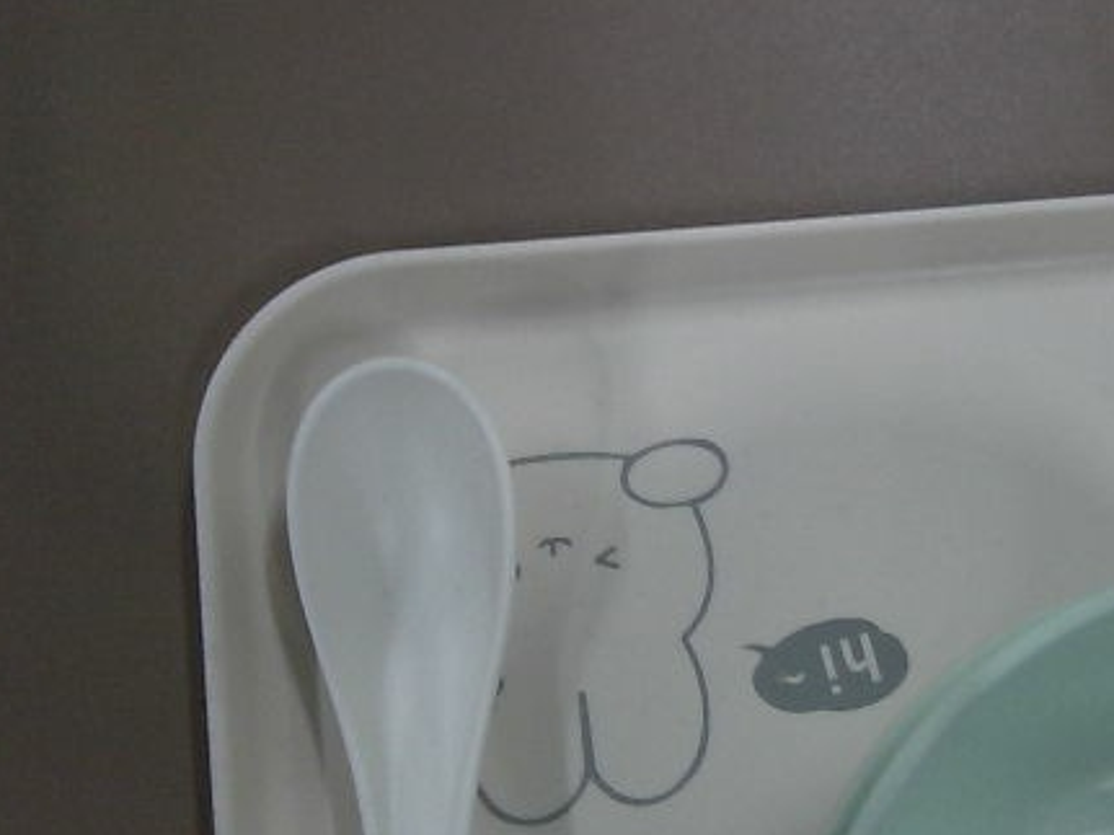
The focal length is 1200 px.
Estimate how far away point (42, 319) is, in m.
0.21
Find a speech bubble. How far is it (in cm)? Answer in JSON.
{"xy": [818, 668], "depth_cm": 21.6}
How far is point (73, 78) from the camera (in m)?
0.22
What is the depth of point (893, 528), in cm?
22.2
